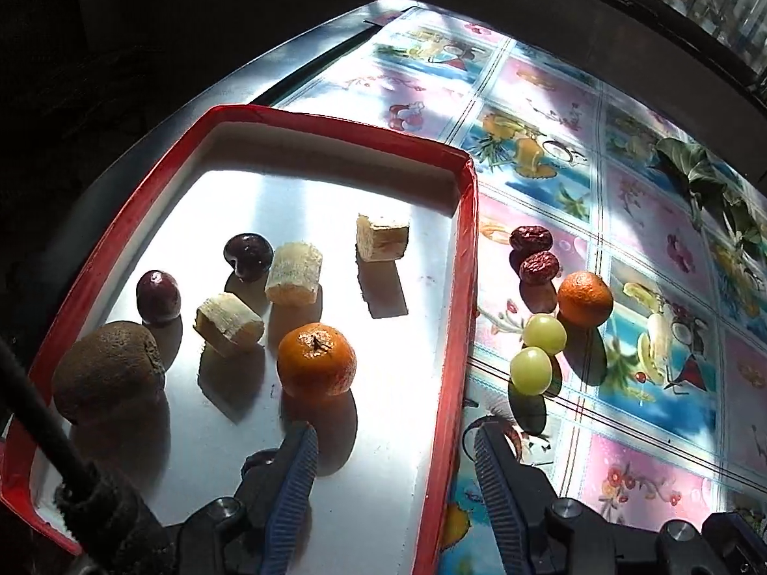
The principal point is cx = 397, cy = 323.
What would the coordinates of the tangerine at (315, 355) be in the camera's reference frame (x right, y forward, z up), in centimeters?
[-3.4, 16.8, -1.2]
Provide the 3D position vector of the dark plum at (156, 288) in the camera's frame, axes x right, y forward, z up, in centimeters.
[-12.2, 17.7, 2.0]
